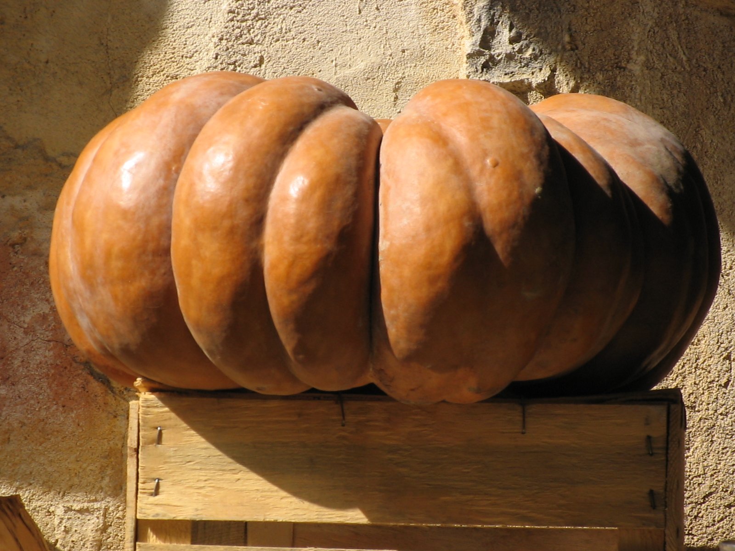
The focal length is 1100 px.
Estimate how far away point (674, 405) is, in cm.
79.5
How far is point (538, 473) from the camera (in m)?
0.788
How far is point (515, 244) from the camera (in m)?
0.720
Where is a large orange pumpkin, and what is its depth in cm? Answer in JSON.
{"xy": [384, 247], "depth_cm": 73.1}
